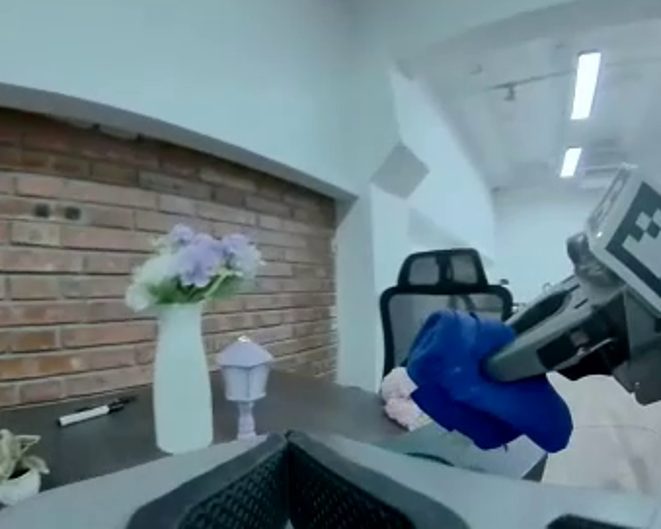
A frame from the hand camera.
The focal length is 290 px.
Please identify which of point (459,270) and point (71,272) is nearest the camera. Answer: Point (71,272).
Out of point (248,383) and point (324,360), which is closer in? Answer: Point (248,383).
Along the viewing direction, how far away is point (385,358)? Answer: Roughly 119.3 cm.
Can you tell me whether point (279,211) or point (449,217) is closer to the camera? Answer: Point (279,211).
